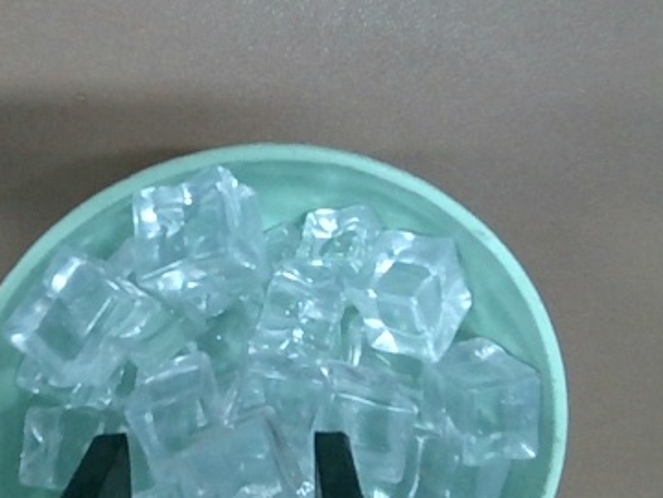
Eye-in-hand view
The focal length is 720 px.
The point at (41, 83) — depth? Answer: Somewhere near 178mm.
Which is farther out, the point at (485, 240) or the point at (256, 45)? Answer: The point at (256, 45) is further away.
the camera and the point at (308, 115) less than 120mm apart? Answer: No
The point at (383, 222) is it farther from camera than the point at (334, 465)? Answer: Yes
